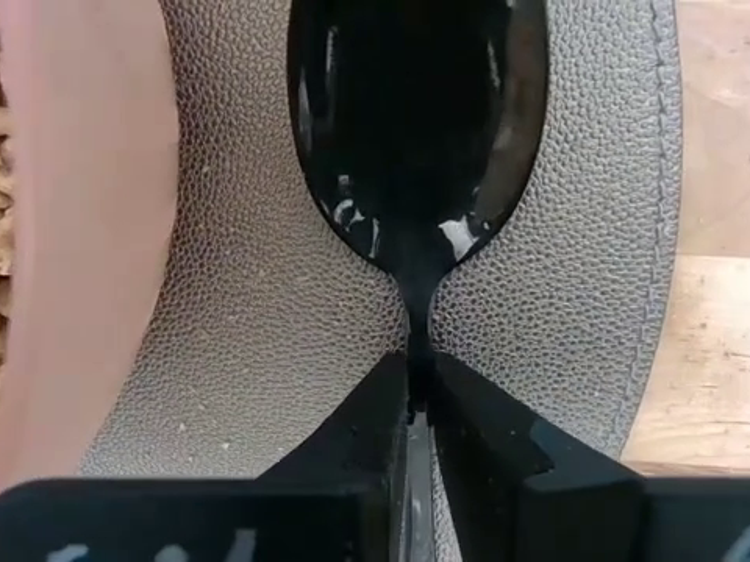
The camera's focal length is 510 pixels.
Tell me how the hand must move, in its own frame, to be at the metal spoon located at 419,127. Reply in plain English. 0.3 cm to the left, 5.0 cm up and 0.7 cm forward from the fingertips.
